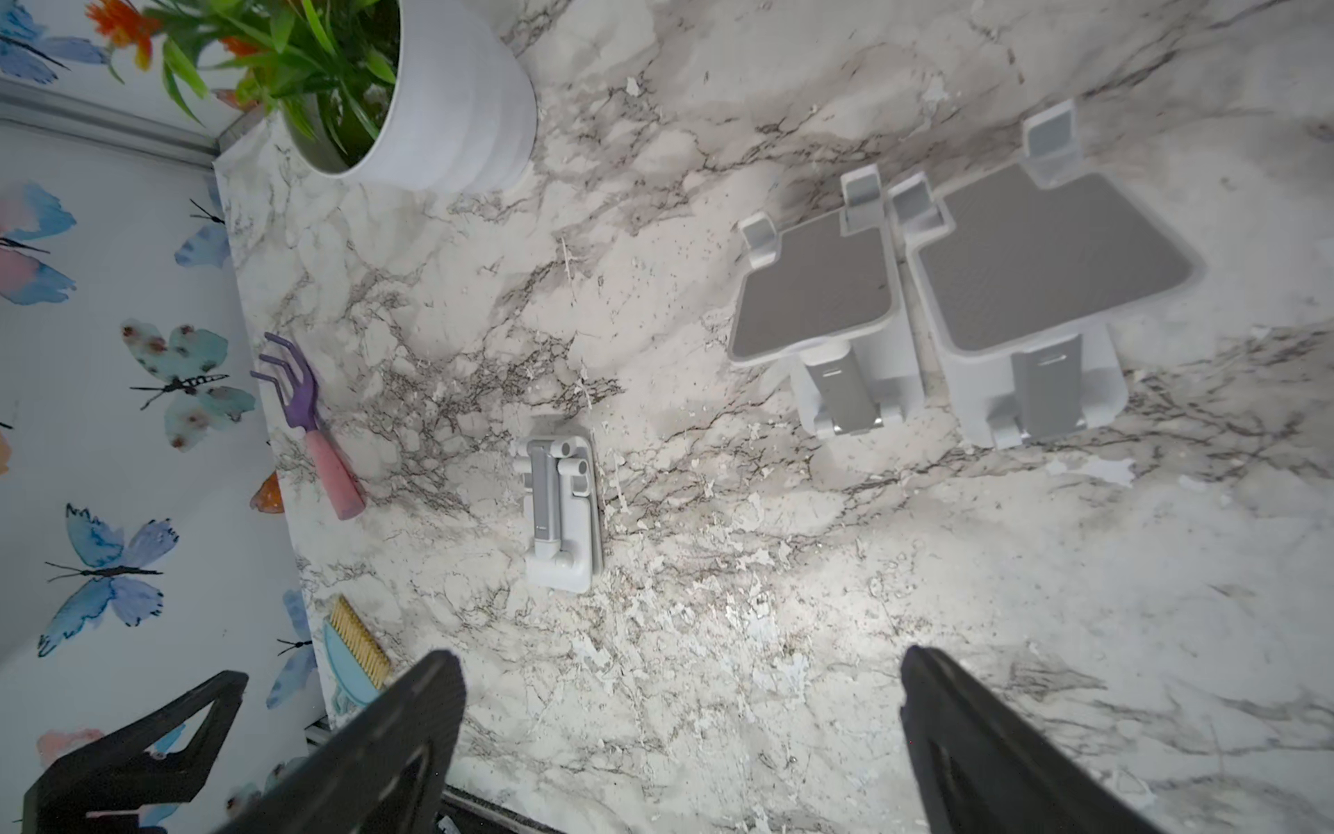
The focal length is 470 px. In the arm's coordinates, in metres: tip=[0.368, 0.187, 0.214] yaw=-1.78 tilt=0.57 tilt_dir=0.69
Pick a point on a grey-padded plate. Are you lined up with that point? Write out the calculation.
Grey-padded plate: at (1044, 258)
Spot straight below the gripper: (829, 465)
Error right in the picture ≈ 0.078 m
Error up in the picture ≈ 0.092 m
Picture right, in the arm's axes = (cos(yaw), sin(yaw)) = (cos(-1.78), sin(-1.78)) = (-0.208, -0.978)
Picture up, in the arm's axes = (-sin(yaw), cos(yaw)) = (0.978, -0.208)
Move = error right * picture right + error up * picture up = 0.078 * (-0.208, -0.978) + 0.092 * (0.978, -0.208) = (0.074, -0.095) m
Target = tip + move = (0.368, 0.187) + (0.074, -0.095) = (0.442, 0.092) m
Length of the move = sqrt(0.074^2 + (-0.095)^2) = 0.120 m
Lined up (within 0.02 m)? 0.120 >= 0.02, so no
